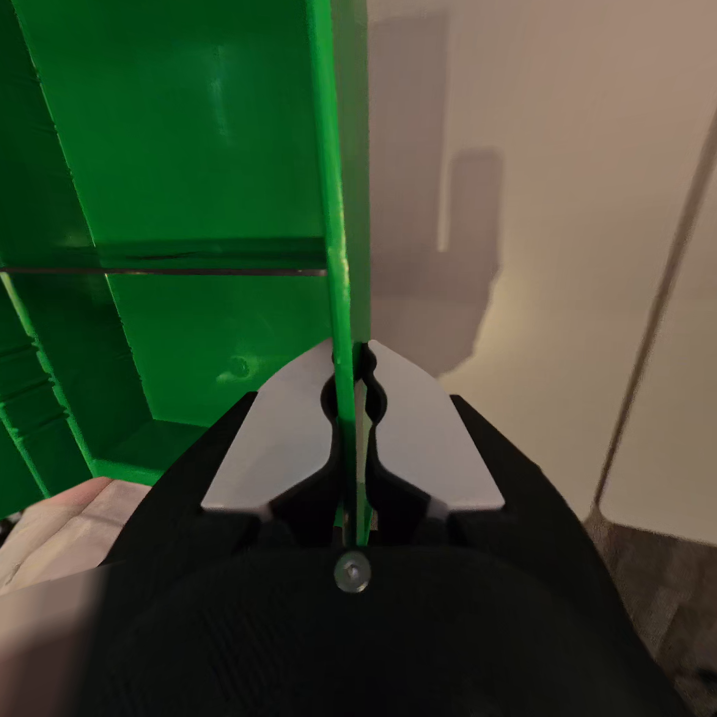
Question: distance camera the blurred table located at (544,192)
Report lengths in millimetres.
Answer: 297

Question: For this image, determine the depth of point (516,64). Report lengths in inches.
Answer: 10.9

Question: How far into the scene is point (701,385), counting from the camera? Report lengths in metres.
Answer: 0.324

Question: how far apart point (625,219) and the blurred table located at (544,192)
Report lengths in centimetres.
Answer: 7.5

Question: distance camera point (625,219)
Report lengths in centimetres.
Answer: 28.5

